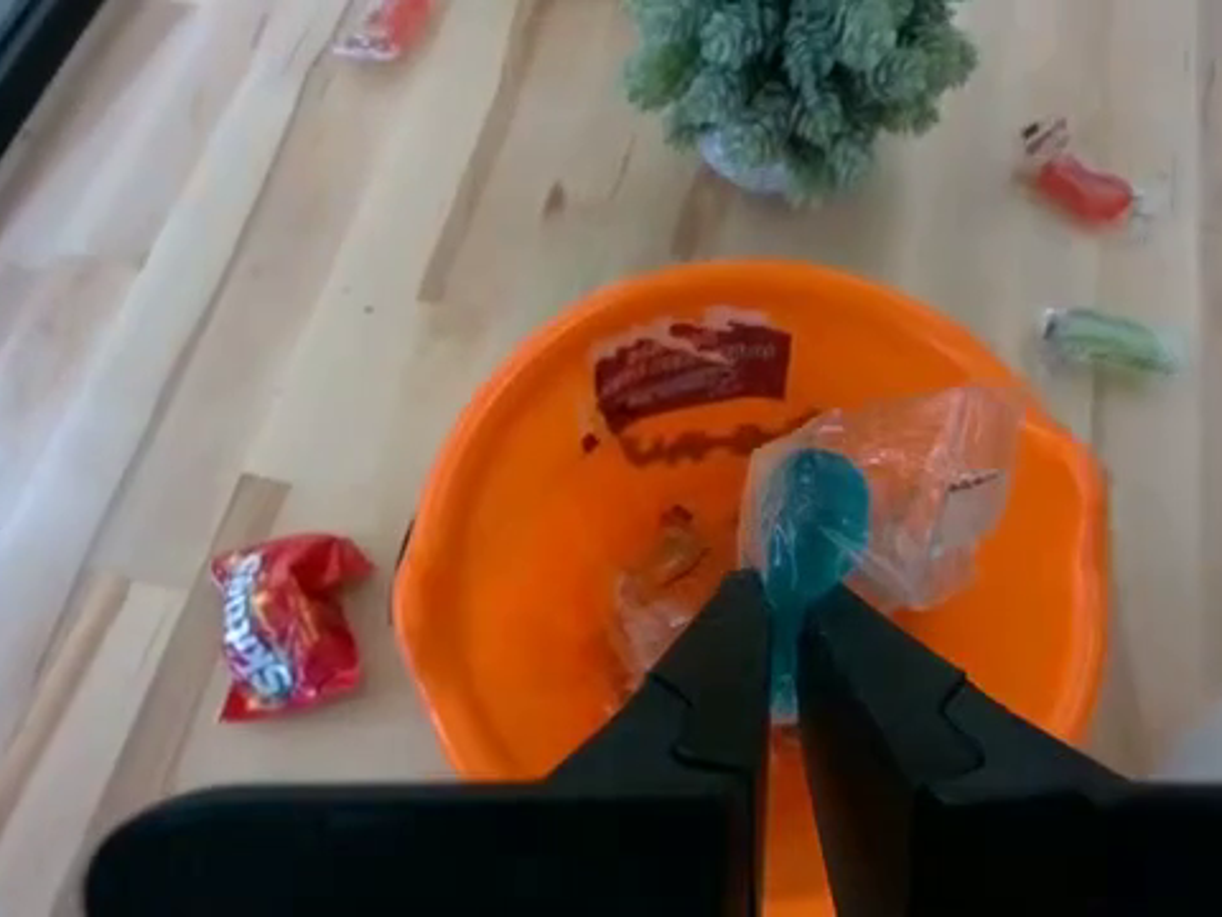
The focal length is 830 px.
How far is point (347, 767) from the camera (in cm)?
30.5
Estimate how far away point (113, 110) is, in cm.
41.6
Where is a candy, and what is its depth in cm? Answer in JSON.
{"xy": [278, 576], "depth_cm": 30.2}
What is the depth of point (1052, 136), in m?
0.41
